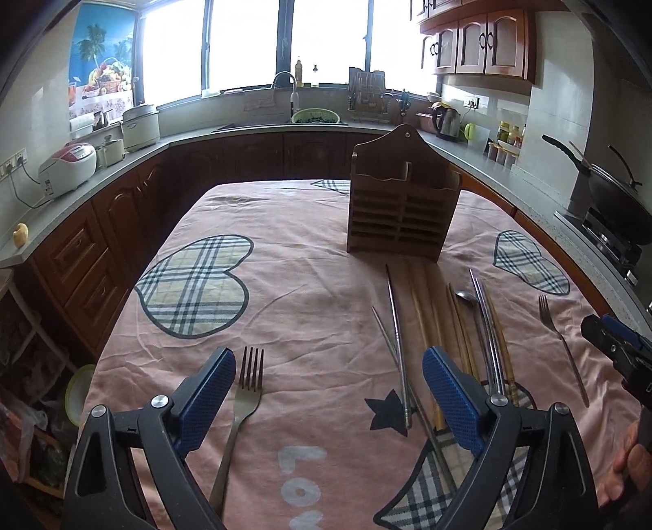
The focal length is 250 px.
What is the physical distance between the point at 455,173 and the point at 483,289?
178 mm

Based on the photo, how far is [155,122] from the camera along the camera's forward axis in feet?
3.81

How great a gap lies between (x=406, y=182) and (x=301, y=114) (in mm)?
1496

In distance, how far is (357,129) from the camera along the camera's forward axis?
1.27 meters

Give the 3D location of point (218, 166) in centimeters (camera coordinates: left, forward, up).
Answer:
(66.4, 132.5, 67.4)

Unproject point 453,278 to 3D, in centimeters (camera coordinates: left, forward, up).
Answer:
(-19.0, 35.0, -0.1)

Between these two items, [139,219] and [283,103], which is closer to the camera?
[139,219]

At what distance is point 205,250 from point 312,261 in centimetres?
17.7

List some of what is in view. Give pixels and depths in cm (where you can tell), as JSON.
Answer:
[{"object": "table", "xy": [309, 253], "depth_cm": 37.6}, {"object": "metal spoon", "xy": [468, 297], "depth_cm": 31.3}, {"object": "rice cooker", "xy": [69, 162]}, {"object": "wooden utensil holder", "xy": [401, 203], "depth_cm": 32.9}, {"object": "sink", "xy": [256, 126]}]

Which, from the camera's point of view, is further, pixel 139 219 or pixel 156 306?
pixel 139 219

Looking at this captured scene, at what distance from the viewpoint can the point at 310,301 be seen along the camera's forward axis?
11.86 inches

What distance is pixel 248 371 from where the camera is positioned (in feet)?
0.74

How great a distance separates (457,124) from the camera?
52.71 inches

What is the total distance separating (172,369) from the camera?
21.4 centimetres

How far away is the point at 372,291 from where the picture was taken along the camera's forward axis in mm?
321

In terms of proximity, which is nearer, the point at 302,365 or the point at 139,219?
the point at 302,365

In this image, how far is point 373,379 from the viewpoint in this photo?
0.23m

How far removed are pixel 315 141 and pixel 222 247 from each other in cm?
118.2
